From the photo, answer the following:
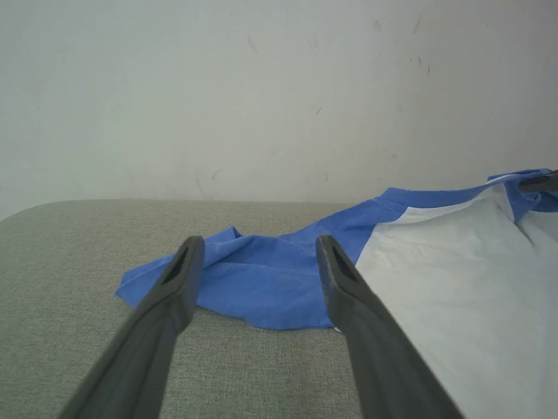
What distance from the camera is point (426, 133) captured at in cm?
53.9

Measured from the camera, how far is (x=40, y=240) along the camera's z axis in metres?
0.348

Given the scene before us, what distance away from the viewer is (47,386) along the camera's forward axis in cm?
19.1

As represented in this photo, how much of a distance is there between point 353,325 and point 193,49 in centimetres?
52.7

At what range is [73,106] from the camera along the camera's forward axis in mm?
520

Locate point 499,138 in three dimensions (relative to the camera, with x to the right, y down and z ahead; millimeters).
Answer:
(414, -132, 539)

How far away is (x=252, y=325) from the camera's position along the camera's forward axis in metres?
0.233

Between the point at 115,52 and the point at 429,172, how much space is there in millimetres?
622

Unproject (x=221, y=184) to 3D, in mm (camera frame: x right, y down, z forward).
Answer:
(-120, -50, 598)

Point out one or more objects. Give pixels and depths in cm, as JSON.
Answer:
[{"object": "crumpled sleeve", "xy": [250, 280], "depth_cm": 25.3}, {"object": "pale wall", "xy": [191, 87], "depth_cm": 50.5}]

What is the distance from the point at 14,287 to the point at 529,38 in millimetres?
785

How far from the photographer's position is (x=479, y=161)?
562 millimetres

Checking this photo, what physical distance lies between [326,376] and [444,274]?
6.55 inches

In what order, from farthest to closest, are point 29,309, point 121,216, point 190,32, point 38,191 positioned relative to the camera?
point 38,191 > point 190,32 > point 121,216 > point 29,309

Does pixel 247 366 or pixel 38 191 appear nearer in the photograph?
pixel 247 366

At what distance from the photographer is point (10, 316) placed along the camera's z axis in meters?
0.239

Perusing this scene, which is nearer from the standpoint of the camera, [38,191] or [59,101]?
[59,101]

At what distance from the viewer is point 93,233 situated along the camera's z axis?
14.27 inches
